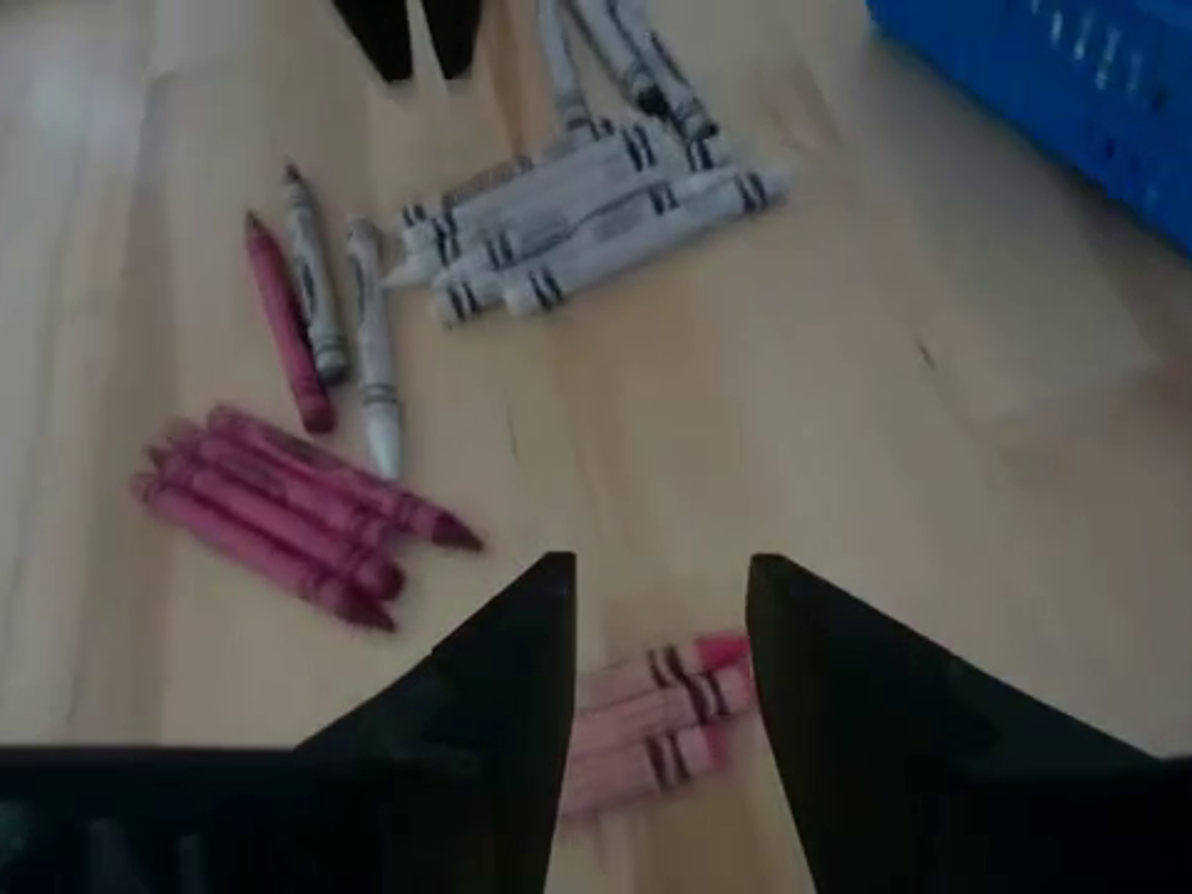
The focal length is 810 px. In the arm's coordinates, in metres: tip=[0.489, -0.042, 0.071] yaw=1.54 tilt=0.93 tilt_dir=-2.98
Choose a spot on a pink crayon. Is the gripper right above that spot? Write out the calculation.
Pink crayon: at (356, 562)
Spot straight below the gripper: (723, 703)
Error right in the picture ≈ -0.083 m
Error up in the picture ≈ 0.038 m
Picture right, in the arm's axes = (cos(yaw), sin(yaw)) = (cos(1.54), sin(1.54)) = (0.031, 1.000)
Picture up, in the arm's axes = (-sin(yaw), cos(yaw)) = (-1.000, 0.031)
Move = error right * picture right + error up * picture up = -0.083 * (0.031, 1.000) + 0.038 * (-1.000, 0.031) = (-0.041, -0.082) m
New position = tip + move = (0.489, -0.042) + (-0.041, -0.082) = (0.448, -0.124) m
Distance to move = sqrt((-0.041)^2 + (-0.082)^2) = 0.092 m
Lined up (within 0.02 m)? 0.092 >= 0.02, so no
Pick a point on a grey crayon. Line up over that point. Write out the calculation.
Grey crayon: at (311, 276)
Spot straight below the gripper: (723, 703)
Error right in the picture ≈ -0.109 m
Error up in the picture ≈ 0.130 m
Picture right, in the arm's axes = (cos(yaw), sin(yaw)) = (cos(1.54), sin(1.54)) = (0.031, 1.000)
Picture up, in the arm's axes = (-sin(yaw), cos(yaw)) = (-1.000, 0.031)
Move = error right * picture right + error up * picture up = -0.109 * (0.031, 1.000) + 0.130 * (-1.000, 0.031) = (-0.133, -0.105) m
New position = tip + move = (0.489, -0.042) + (-0.133, -0.105) = (0.356, -0.147) m
Distance to move = sqrt((-0.133)^2 + (-0.105)^2) = 0.169 m
Lined up to begin with (within 0.02 m)? 0.169 >= 0.02, so no
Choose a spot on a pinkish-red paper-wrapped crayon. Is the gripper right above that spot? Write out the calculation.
Pinkish-red paper-wrapped crayon: at (319, 413)
Spot straight below the gripper: (723, 703)
Error right in the picture ≈ -0.100 m
Error up in the picture ≈ 0.082 m
Picture right, in the arm's axes = (cos(yaw), sin(yaw)) = (cos(1.54), sin(1.54)) = (0.031, 1.000)
Picture up, in the arm's axes = (-sin(yaw), cos(yaw)) = (-1.000, 0.031)
Move = error right * picture right + error up * picture up = -0.100 * (0.031, 1.000) + 0.082 * (-1.000, 0.031) = (-0.085, -0.097) m
New position = tip + move = (0.489, -0.042) + (-0.085, -0.097) = (0.404, -0.139) m
Distance to move = sqrt((-0.085)^2 + (-0.097)^2) = 0.129 m
Lined up (within 0.02 m)? 0.129 >= 0.02, so no
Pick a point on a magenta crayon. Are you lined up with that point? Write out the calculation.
Magenta crayon: at (170, 500)
Spot straight below the gripper: (723, 703)
Error right in the picture ≈ -0.140 m
Error up in the picture ≈ 0.061 m
Picture right, in the arm's axes = (cos(yaw), sin(yaw)) = (cos(1.54), sin(1.54)) = (0.031, 1.000)
Picture up, in the arm's axes = (-sin(yaw), cos(yaw)) = (-1.000, 0.031)
Move = error right * picture right + error up * picture up = -0.140 * (0.031, 1.000) + 0.061 * (-1.000, 0.031) = (-0.065, -0.138) m
New position = tip + move = (0.489, -0.042) + (-0.065, -0.138) = (0.424, -0.180) m
Distance to move = sqrt((-0.065)^2 + (-0.138)^2) = 0.153 m
Lined up (within 0.02 m)? 0.153 >= 0.02, so no
